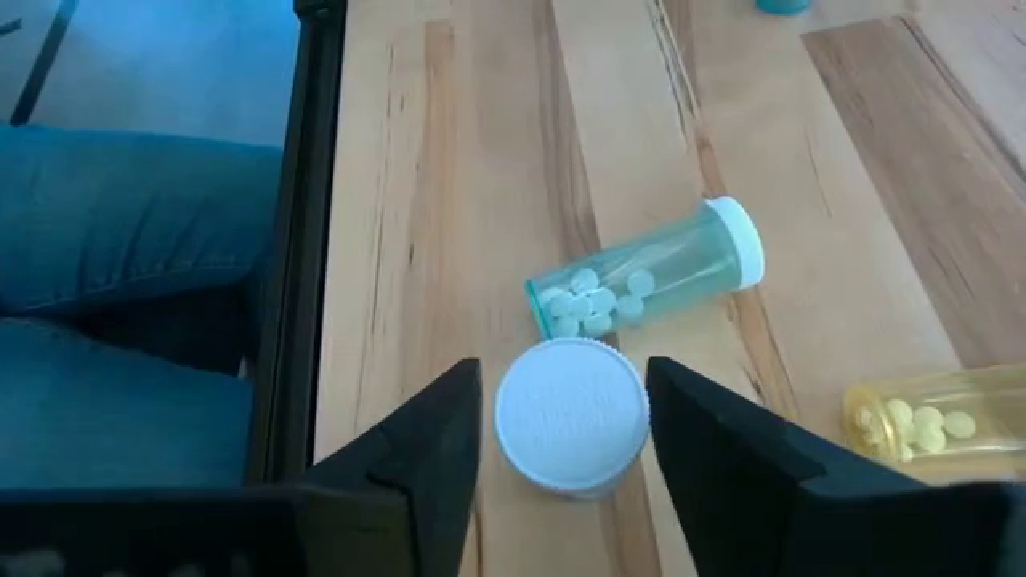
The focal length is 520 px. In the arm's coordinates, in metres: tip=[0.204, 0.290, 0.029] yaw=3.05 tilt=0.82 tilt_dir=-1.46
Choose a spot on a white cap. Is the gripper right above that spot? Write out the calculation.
White cap: at (571, 401)
Going straight down, the gripper lands at: (573, 376)
Error right in the image ≈ 0.002 m
Error up in the image ≈ -0.009 m
Image right, in the arm's axes = (cos(yaw), sin(yaw)) = (cos(3.05), sin(3.05)) = (-0.996, 0.091)
Image up, in the arm's axes = (-sin(yaw), cos(yaw)) = (-0.091, -0.996)
Move = error right × image right + error up × image up = 0.002 × (-0.996, 0.091) + (-0.009) × (-0.091, -0.996) = (-0.001, 0.009) m
New position = tip + move = (0.204, 0.290) + (-0.001, 0.009) = (0.203, 0.299) m
Length of the move = √((-0.001)² + 0.009²) = 0.009 m
Lined up (within 0.02 m)? 0.009 < 0.02, so yes
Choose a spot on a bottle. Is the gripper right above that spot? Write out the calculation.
Bottle: at (693, 262)
Going straight down, the gripper lands at: (573, 376)
Error right in the image ≈ 0.032 m
Error up in the image ≈ 0.038 m
Image right, in the arm's axes = (cos(yaw), sin(yaw)) = (cos(3.05), sin(3.05)) = (-0.996, 0.091)
Image up, in the arm's axes = (-sin(yaw), cos(yaw)) = (-0.091, -0.996)
Move = error right × image right + error up × image up = 0.032 × (-0.996, 0.091) + 0.038 × (-0.091, -0.996) = (-0.035, -0.035) m
New position = tip + move = (0.204, 0.290) + (-0.035, -0.035) = (0.169, 0.255) m
Length of the move = √((-0.035)² + (-0.035)²) = 0.049 m
Lined up (within 0.02 m)? 0.049 ≥ 0.02, so no
